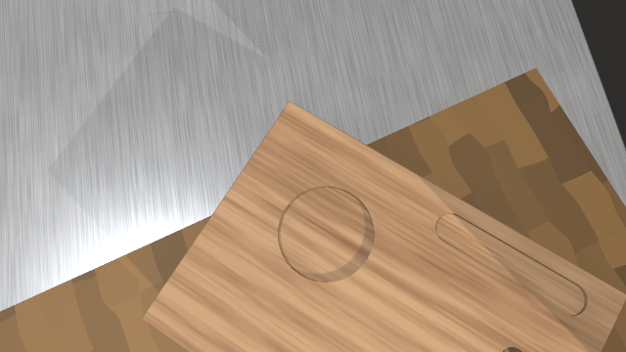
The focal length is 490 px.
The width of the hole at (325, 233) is 4.9 centimetres.
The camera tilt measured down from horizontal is 75°.
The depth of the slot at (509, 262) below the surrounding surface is 0.3 centimetres.
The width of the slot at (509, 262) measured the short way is 1.6 centimetres.
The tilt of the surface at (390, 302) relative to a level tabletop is 0°.
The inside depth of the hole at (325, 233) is 0.3 centimetres.
